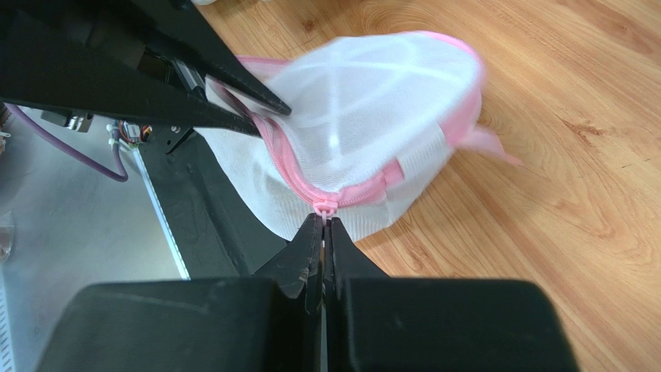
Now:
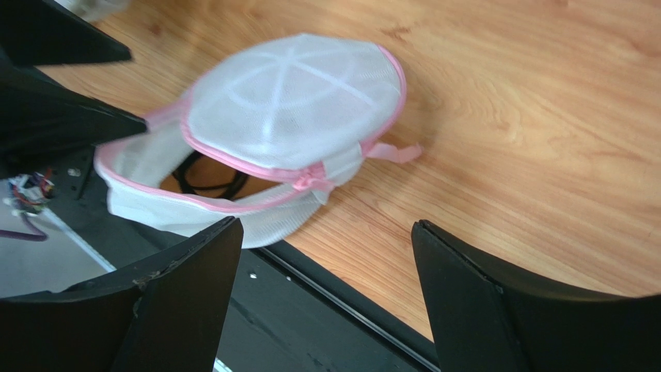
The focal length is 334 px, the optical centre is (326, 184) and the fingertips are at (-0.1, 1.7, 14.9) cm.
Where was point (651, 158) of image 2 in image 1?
out of view
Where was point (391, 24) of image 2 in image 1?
[580, 118]
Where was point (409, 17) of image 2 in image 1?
[607, 120]
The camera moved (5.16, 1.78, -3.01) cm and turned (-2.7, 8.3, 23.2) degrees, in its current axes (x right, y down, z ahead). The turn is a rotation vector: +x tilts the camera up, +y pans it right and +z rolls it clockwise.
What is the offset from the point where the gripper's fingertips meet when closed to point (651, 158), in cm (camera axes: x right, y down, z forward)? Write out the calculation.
Same point in image 1: out of view, so can't triangulate
Estimated depth: about 21.2 cm
Right of the camera: about 20.9 cm
Down from the camera: about -1.7 cm
Offset = (right, down, depth) - fingertips = (20.9, -1.7, 21.2) - (-0.1, 1.7, 14.9) = (21.0, -3.4, 6.3) cm
Between the fingers? no
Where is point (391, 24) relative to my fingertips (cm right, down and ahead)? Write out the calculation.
Same point in image 1: (580, 118)
Lens distortion: small
Without the rotation = (580, 118) rotated by (2.7, -8.3, -23.2) degrees = (471, 29)
Parallax in x = 471 - 391 = 80 px
Pixels from centre = 471 - 326 = 145 px
Depth = (focal length * move right - pixels from centre * move ahead) / parallax = (334 * 5.16 - 145 * (-3.01)) / 80 = (1723.44 - (-436.45)) / 80 = 2159.89 / 80 = 27.0 cm
Right of the camera: about 5.3 cm
Down from the camera: about -13.1 cm
Offset = (right, down, depth) - fingertips = (5.3, -13.1, 27.0) - (-0.1, 1.7, 14.9) = (5.4, -14.8, 12.1) cm
Between the fingers? no
